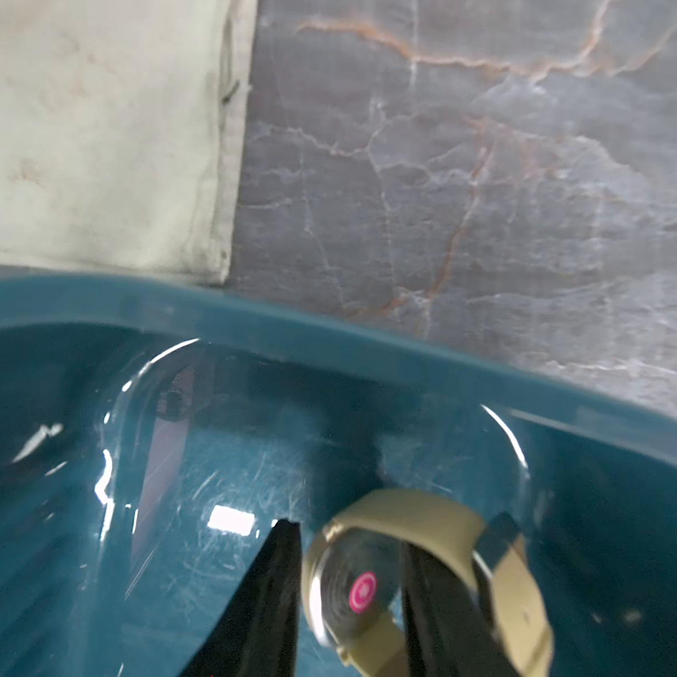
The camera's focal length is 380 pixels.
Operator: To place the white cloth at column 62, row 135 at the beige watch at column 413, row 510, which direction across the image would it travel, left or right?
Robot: right
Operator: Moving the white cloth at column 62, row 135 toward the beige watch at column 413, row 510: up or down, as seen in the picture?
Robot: down
